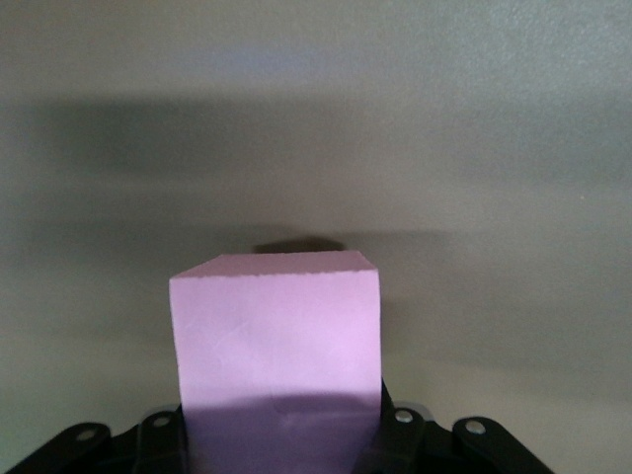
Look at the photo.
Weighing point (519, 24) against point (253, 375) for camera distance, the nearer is point (253, 375).
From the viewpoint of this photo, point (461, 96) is 5.8 inches away.
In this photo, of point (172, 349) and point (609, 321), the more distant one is point (172, 349).
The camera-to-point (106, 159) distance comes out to 6.8 inches.
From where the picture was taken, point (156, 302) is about 7.9 inches away.
